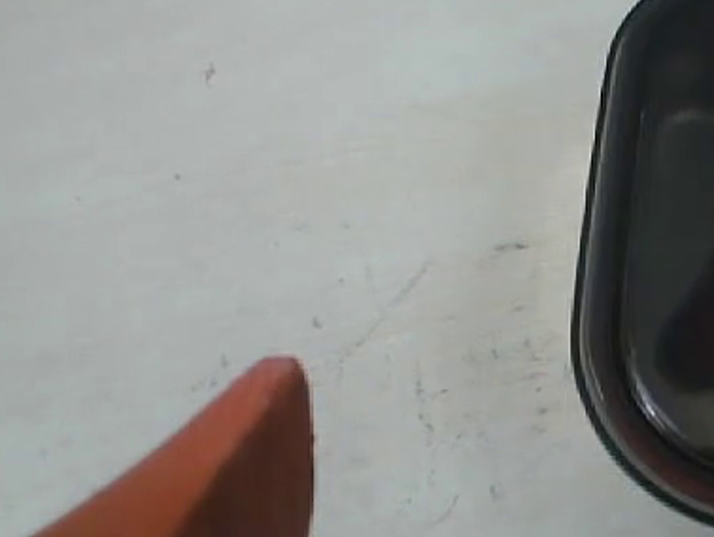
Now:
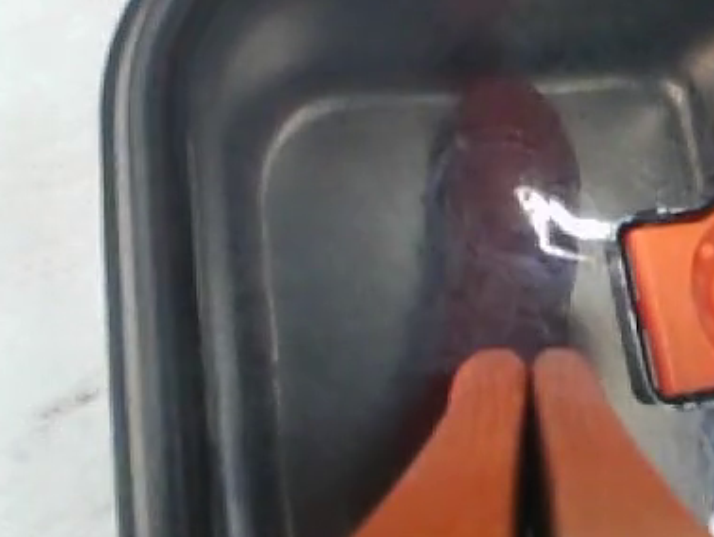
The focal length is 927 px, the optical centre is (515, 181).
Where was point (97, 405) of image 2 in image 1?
[526, 251]
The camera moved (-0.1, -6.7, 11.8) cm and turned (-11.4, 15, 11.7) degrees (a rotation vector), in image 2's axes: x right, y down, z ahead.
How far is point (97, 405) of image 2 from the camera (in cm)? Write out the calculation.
Match in image 1: (526, 251)
Lens distortion: small
With the camera's turn undone = (526, 251) rotated by (11.4, -15, -11.7) degrees = (274, 87)
Disparity in y = 87 - 405 = -318 px
Pixels from centre = 87 - 181 = -94 px
Depth = (focal length * move down - pixels from centre * move ahead) / disparity = (927 * (-6.7) - (-94) * 11.8) / (-318) = (-6210.9 - (-1109.2)) / (-318) = -5101.7 / (-318) = 16.0 cm
